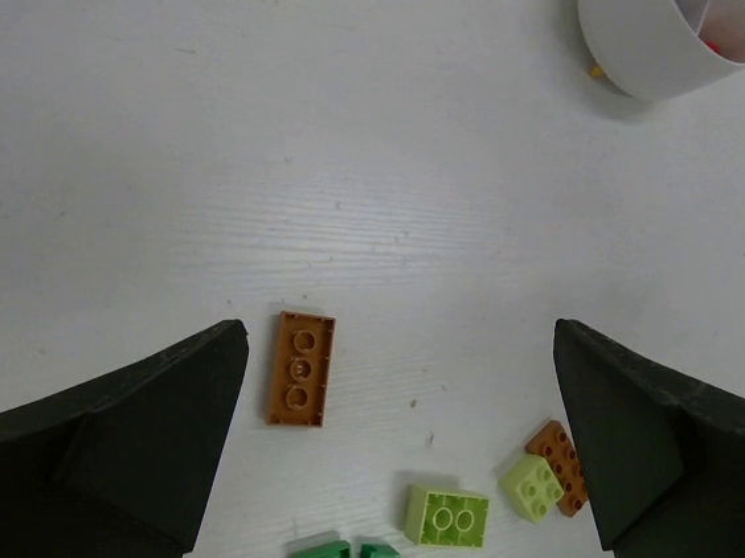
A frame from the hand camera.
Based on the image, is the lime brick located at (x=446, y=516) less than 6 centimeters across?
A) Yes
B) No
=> A
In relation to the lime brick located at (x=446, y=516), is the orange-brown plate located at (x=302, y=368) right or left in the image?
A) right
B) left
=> B
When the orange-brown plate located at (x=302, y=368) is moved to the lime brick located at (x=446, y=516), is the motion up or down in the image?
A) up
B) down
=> B
